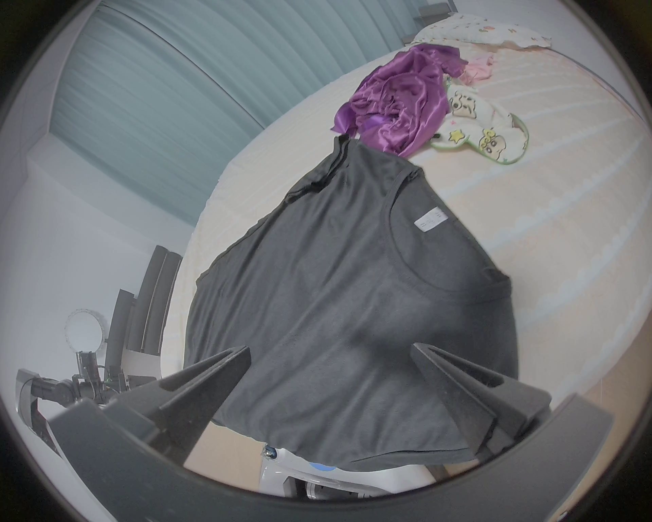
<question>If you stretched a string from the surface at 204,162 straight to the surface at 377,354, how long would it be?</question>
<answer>Just about 2.035 m.</answer>
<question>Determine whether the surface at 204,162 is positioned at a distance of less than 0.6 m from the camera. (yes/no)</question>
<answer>No</answer>
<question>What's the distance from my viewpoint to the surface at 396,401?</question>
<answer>The camera is 0.121 m from the surface at 396,401.</answer>
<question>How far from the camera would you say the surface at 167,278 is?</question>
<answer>Maybe 1.589 m.</answer>
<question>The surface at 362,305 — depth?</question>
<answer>0.177 m.</answer>
